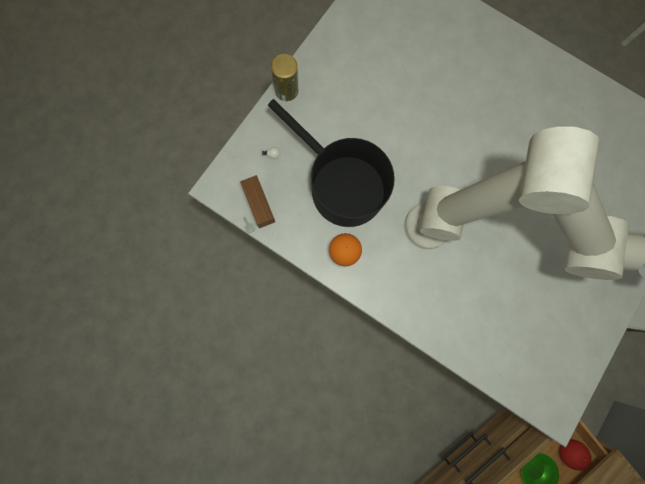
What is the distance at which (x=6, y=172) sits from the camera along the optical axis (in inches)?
70.99

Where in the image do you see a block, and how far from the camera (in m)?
(257,202), 1.030 m

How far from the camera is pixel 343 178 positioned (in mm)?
1093

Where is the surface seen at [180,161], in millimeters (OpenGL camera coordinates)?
(-636, 358, -1837)

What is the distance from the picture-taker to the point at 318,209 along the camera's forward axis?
3.485 ft

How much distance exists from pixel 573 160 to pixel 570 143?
2.5cm

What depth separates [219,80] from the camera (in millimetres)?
1910

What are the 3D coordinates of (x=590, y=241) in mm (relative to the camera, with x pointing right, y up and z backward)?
(456, 1, -699)

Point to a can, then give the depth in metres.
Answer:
(285,77), 1.012 metres

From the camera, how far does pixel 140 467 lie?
162.1 cm

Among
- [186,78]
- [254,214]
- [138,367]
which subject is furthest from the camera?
[186,78]

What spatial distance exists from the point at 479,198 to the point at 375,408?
1211 millimetres

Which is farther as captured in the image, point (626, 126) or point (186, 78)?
point (186, 78)

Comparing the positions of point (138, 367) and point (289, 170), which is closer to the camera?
point (289, 170)

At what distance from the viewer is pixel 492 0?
2.030 m

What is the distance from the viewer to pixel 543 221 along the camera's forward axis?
109.6cm

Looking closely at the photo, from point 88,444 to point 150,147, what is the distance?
49.45 inches

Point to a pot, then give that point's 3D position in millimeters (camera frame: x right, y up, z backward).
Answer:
(346, 176), at (63, 175, -1094)

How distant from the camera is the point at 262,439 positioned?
5.424 ft

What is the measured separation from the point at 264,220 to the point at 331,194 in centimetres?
19.2
